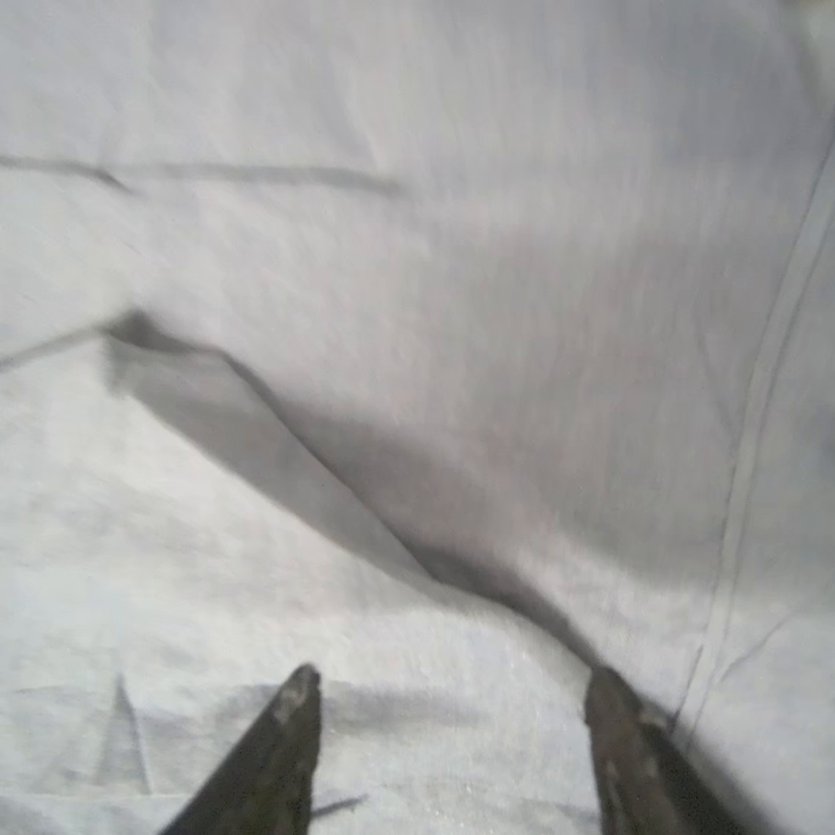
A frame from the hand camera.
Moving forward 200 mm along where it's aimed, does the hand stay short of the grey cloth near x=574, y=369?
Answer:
No.
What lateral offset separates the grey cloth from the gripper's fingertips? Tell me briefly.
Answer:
46 mm to the right, roughly.
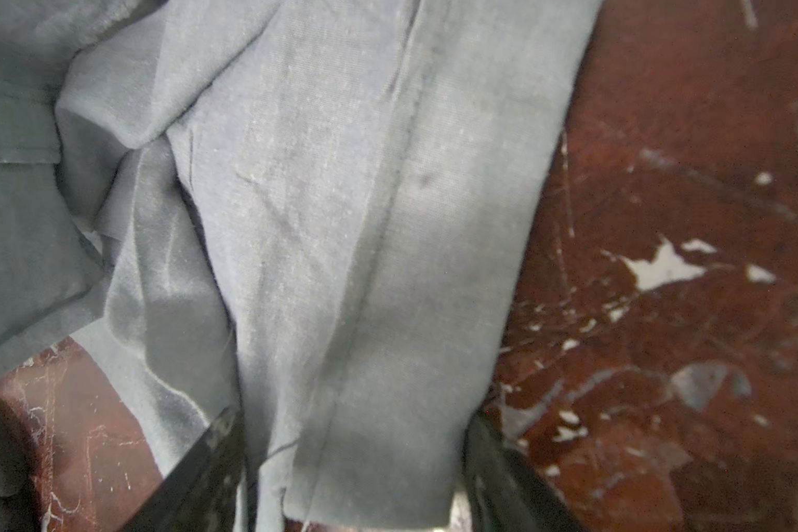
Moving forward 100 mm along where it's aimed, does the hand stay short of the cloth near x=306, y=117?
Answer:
No.
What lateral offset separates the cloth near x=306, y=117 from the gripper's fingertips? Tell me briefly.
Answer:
11 mm to the left, roughly.
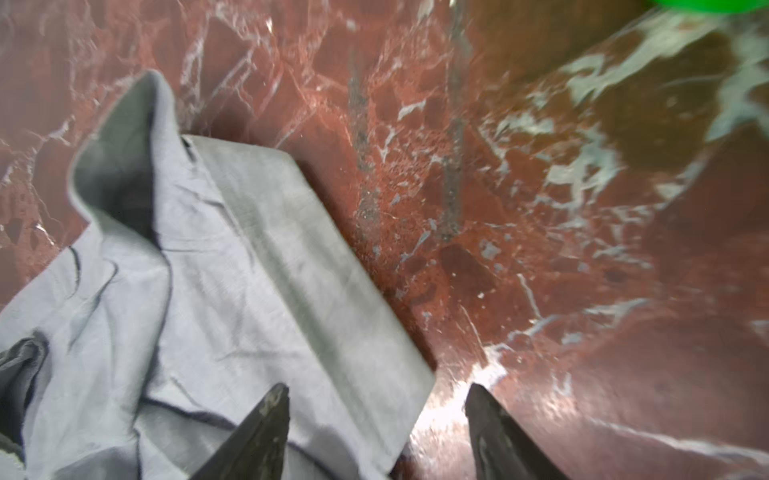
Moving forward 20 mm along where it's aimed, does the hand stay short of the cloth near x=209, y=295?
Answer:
Yes.
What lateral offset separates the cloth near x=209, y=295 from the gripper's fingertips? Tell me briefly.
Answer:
88 mm to the left, roughly.
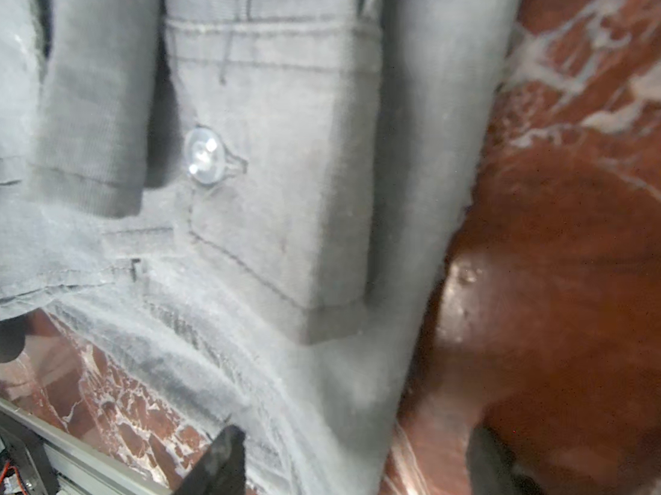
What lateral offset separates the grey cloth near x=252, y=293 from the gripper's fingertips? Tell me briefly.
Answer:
18 mm to the left, roughly.
